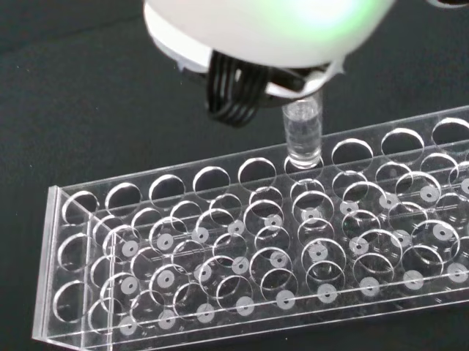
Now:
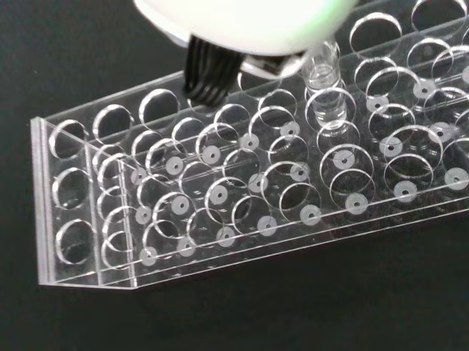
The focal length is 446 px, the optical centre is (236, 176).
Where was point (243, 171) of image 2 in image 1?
[228, 253]
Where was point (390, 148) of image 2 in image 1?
[358, 246]
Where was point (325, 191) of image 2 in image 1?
[301, 277]
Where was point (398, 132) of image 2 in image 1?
[366, 234]
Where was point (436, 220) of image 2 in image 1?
[395, 315]
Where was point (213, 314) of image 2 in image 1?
out of view
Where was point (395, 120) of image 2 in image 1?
[364, 223]
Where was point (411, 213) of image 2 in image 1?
[373, 306]
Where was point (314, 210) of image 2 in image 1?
[289, 295]
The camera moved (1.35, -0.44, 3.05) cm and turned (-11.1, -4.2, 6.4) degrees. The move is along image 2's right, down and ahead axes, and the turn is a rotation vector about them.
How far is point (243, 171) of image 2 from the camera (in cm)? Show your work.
Match in image 1: (228, 253)
Lens distortion: small
Corrected for the turn = (228, 253) rotated by (11.1, 4.2, -6.4) degrees = (264, 165)
Disparity in x = 264 - 243 = 21 px
Pixels from centre = 264 - 236 = 28 px
Depth = (focal length * move right - pixels from centre * move ahead) / disparity = (446 * 1.35 - 28 * 3.05) / 21 = (602.1 - 85.4) / 21 = 516.7 / 21 = 24.6 cm
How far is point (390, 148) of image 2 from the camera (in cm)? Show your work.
Match in image 1: (358, 246)
Lens distortion: small
Corrected for the turn = (358, 246) rotated by (11.1, 4.2, -6.4) degrees = (395, 144)
Disparity in x = 395 - 390 = 5 px, too small to triangulate
Depth: about 23.4 cm
